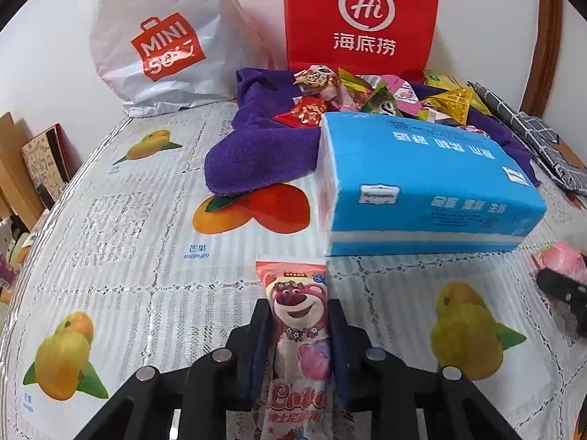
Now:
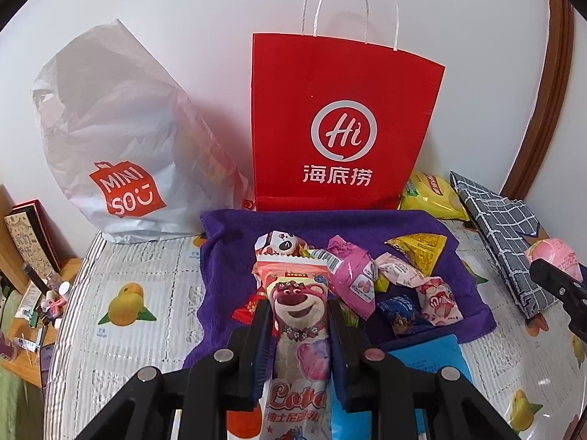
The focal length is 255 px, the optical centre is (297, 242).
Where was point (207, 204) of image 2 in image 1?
[244, 61]
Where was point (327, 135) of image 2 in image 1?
[353, 8]
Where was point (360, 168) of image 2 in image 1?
[384, 38]
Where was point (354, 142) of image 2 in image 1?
[376, 15]
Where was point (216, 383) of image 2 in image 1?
on the gripper
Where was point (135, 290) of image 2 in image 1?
[161, 133]
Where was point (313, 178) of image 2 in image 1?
[343, 44]
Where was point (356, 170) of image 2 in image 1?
[381, 40]
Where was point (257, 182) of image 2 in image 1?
[292, 48]
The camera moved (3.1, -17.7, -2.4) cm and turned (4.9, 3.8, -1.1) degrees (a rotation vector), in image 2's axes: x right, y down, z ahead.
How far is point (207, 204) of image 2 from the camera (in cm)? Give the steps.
In image 1: (244, 61)
Lens distortion: too large to triangulate
Depth by eye ≈ 32.2 cm
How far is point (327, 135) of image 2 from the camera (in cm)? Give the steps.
In image 1: (353, 8)
Lens distortion: too large to triangulate
Depth by eye ≈ 29.3 cm
